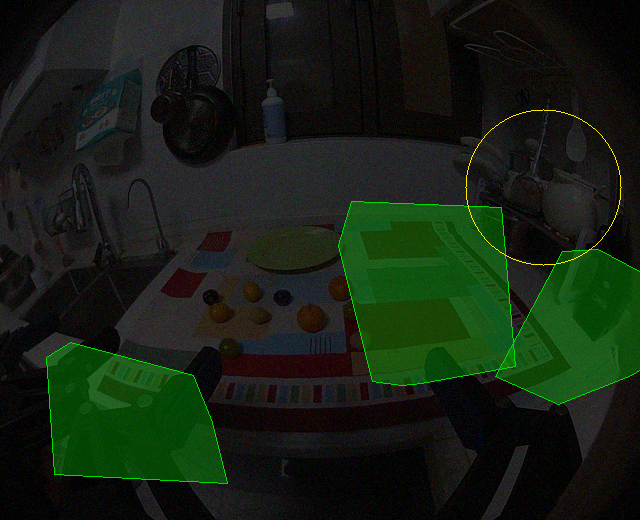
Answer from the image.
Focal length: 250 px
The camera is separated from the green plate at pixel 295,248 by 22.9 inches.
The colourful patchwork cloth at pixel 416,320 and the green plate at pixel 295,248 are 13.2 inches apart.
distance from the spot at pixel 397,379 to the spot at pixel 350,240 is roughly 16.1 inches
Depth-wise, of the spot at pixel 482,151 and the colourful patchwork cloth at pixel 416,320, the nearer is the colourful patchwork cloth at pixel 416,320.
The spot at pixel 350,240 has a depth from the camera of 24.3 inches.
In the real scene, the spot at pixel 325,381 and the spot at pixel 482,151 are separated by 29.9 inches, point to point.
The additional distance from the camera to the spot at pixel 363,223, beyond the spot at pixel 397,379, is 15.9 inches.
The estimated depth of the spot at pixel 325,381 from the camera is 11.0 inches.
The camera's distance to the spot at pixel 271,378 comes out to 11.2 inches.
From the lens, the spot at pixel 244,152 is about 22.8 inches away.
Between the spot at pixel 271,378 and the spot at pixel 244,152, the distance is 22.3 inches.
